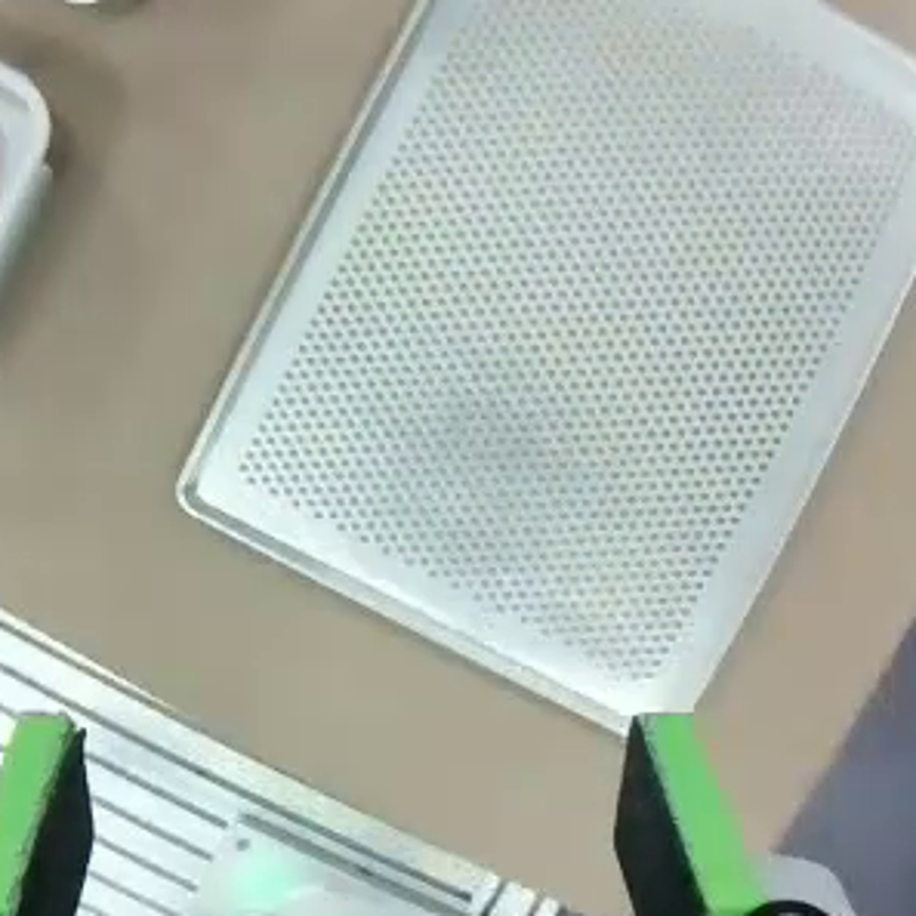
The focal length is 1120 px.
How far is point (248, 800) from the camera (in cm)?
77.5
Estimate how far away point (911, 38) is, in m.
0.550
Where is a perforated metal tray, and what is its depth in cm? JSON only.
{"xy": [538, 402], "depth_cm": 59.2}
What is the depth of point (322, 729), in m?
0.621
